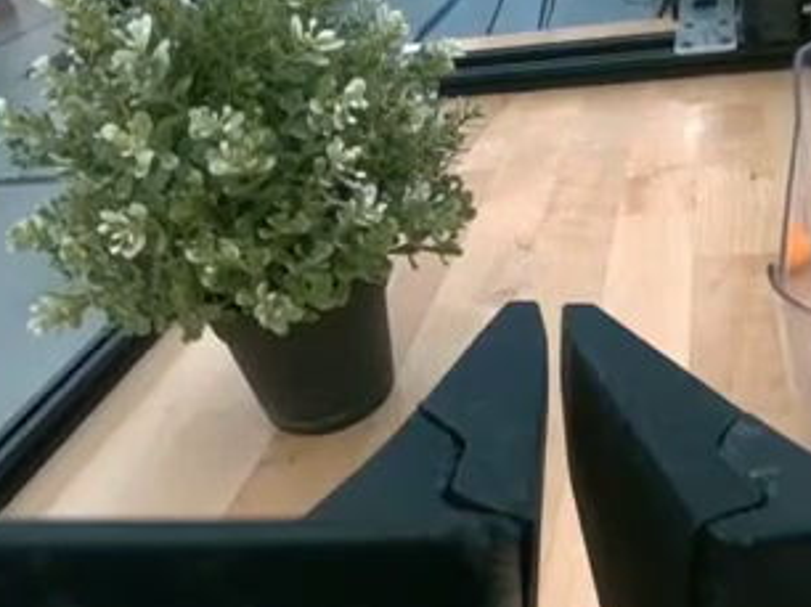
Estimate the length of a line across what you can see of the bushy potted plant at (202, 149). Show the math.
Real span ≈ 16.0 cm
Edge pixels: (35, 66), (419, 258)
Apparent span = sqrt((419 - 35)^2 + (258 - 66)^2) = 429 px
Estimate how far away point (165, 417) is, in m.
0.426
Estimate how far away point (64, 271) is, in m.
0.306
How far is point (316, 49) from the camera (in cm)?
29.1
